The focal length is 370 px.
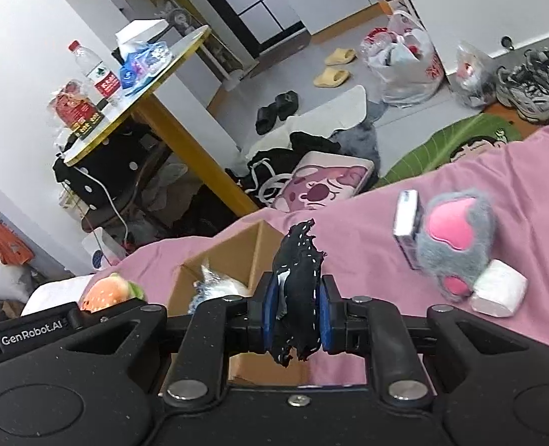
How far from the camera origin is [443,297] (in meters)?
0.324

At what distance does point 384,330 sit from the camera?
83mm

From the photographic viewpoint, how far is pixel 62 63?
1363mm

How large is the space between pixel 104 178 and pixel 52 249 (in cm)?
56.3

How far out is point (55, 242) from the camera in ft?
4.908

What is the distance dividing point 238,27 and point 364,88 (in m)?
1.811

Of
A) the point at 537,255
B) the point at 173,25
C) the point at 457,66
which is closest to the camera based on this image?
the point at 537,255

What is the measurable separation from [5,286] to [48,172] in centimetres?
115.2

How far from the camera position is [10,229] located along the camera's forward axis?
1791 mm

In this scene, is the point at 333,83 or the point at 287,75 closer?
the point at 333,83

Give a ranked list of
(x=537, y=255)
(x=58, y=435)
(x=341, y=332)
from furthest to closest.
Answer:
(x=537, y=255) > (x=341, y=332) > (x=58, y=435)

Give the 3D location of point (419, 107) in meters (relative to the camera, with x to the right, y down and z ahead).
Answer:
(0.532, -0.421, 1.265)

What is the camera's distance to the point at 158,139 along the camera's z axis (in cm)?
160.4

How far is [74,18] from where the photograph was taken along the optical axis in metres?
1.254

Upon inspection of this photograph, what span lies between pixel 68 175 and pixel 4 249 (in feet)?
3.521

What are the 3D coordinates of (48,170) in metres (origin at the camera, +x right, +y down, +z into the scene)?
(-1.012, -0.210, 1.438)

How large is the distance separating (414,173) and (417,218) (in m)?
0.833

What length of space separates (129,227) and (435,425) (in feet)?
4.931

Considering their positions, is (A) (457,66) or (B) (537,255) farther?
(A) (457,66)

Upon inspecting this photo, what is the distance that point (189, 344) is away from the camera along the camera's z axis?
0.076 meters

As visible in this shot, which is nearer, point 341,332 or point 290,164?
point 341,332

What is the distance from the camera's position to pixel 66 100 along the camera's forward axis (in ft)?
2.763

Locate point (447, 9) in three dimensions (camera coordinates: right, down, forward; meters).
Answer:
(0.564, -0.698, 0.992)
